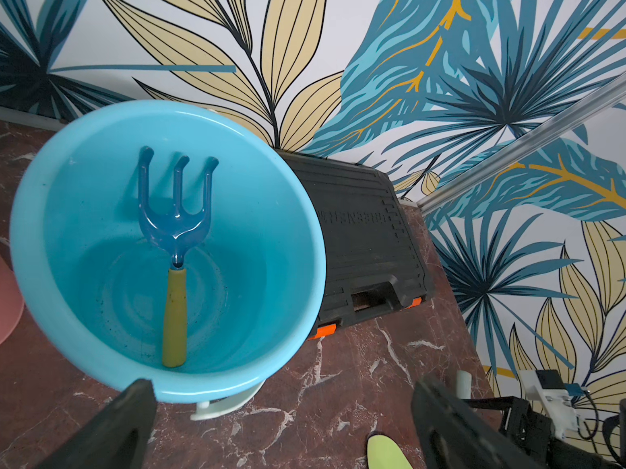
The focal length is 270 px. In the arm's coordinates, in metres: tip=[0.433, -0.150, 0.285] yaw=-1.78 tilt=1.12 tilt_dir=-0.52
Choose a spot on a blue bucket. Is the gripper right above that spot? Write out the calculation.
Blue bucket: at (71, 211)
Going straight down, the gripper lands at: (205, 398)
Offset right in the image ≈ -0.104 m
Offset up in the image ≈ 0.112 m
Image right, in the arm's axes = (cos(yaw), sin(yaw)) = (cos(-1.78), sin(-1.78)) = (-0.208, -0.978)
Image up, in the arm's axes = (-sin(yaw), cos(yaw)) = (0.978, -0.208)
Move = offset right · image right + offset up · image up = -0.104 · (-0.208, -0.978) + 0.112 · (0.978, -0.208) = (0.131, 0.078) m
New position = tip + move = (0.433, -0.150) + (0.131, 0.078) = (0.564, -0.072) m
Length of the move = √(0.131² + 0.078²) = 0.152 m
Lined up (within 0.02 m)? 0.152 ≥ 0.02, so no
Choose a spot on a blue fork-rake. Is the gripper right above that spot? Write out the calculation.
Blue fork-rake: at (175, 230)
Going straight down, the gripper lands at: (205, 398)
Offset right in the image ≈ -0.026 m
Offset up in the image ≈ 0.139 m
Image right, in the arm's axes = (cos(yaw), sin(yaw)) = (cos(-1.78), sin(-1.78)) = (-0.208, -0.978)
Image up, in the arm's axes = (-sin(yaw), cos(yaw)) = (0.978, -0.208)
Move = offset right · image right + offset up · image up = -0.026 · (-0.208, -0.978) + 0.139 · (0.978, -0.208) = (0.141, -0.003) m
New position = tip + move = (0.433, -0.150) + (0.141, -0.003) = (0.574, -0.153) m
Length of the move = √(0.141² + (-0.003)²) = 0.141 m
Lined up (within 0.02 m)? 0.141 ≥ 0.02, so no
